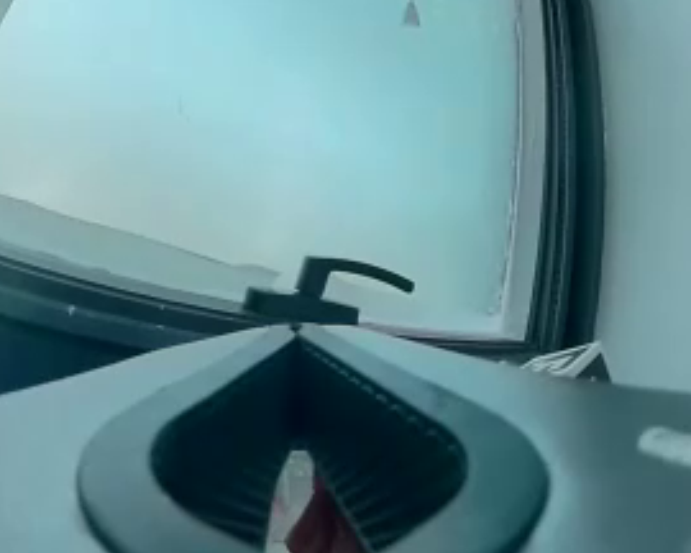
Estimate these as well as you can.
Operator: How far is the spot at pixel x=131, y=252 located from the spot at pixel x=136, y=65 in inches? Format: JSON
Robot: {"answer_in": 6.4}
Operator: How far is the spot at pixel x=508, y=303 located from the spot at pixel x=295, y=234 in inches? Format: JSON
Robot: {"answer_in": 15.6}
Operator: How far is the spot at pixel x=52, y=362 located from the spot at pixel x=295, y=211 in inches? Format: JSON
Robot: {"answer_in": 9.7}
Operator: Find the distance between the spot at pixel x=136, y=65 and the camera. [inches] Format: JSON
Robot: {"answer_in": 10.4}
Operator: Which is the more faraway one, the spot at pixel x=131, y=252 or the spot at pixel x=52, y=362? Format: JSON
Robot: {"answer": "spot at pixel x=131, y=252"}
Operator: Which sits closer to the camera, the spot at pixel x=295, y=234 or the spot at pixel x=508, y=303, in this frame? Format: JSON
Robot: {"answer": "spot at pixel x=295, y=234"}
